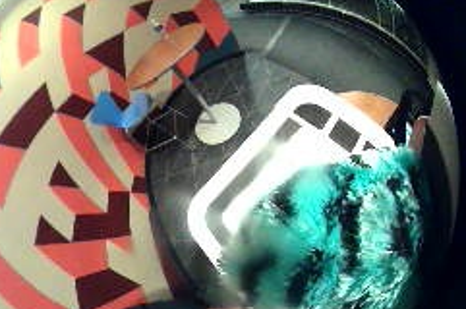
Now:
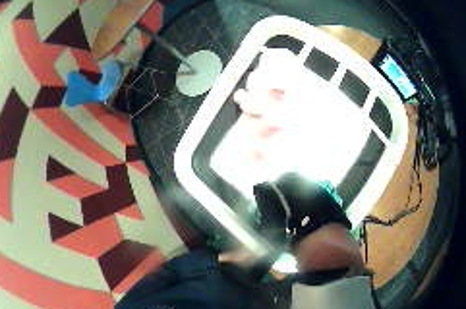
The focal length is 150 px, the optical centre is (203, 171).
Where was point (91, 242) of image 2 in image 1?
[74, 260]
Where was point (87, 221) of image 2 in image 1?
[77, 238]
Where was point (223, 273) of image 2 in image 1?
out of view
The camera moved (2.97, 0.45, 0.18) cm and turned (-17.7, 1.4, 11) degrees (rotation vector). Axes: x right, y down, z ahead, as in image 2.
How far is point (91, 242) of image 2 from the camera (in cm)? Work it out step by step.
Same point in image 1: (74, 260)
Lens distortion: too large to triangulate
Estimated depth ≈ 84.9 cm
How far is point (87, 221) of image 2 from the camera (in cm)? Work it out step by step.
Same point in image 1: (77, 238)
Lens distortion: too large to triangulate
Estimated depth ≈ 93.6 cm
